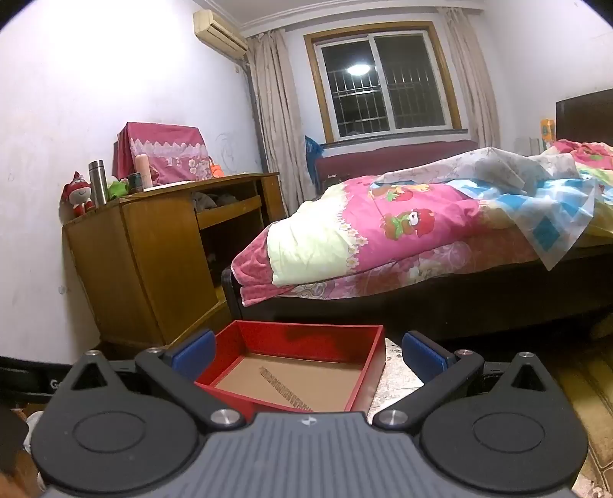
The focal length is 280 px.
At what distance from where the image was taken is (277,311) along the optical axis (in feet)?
2.054

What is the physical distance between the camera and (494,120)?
2.293m

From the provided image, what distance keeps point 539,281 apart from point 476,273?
170 millimetres

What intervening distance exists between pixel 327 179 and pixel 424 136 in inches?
46.33

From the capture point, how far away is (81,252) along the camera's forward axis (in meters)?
0.835

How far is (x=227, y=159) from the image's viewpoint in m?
2.251

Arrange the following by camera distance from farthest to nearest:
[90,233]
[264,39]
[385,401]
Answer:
[264,39], [90,233], [385,401]

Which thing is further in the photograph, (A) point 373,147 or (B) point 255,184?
(A) point 373,147

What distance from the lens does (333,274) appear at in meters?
0.552

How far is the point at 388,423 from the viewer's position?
5.6 cm

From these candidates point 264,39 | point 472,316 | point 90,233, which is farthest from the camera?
point 264,39

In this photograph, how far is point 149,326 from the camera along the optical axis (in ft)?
2.729

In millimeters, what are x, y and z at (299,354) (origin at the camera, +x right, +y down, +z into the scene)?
(-16, 151, 476)

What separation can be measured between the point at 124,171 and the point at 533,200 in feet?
4.986

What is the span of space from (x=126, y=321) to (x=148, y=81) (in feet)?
4.667

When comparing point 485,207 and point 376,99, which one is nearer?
point 485,207

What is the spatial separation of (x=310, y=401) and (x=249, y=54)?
3388mm

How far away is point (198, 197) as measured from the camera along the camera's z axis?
1129mm

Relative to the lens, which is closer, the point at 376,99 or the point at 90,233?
the point at 90,233

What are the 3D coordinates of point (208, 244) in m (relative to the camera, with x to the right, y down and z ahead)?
(-0.599, -0.133, 1.639)

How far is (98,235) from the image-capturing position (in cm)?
76.9

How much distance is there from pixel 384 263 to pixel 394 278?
1.55 inches

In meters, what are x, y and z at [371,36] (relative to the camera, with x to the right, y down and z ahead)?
(0.717, -2.622, 2.414)
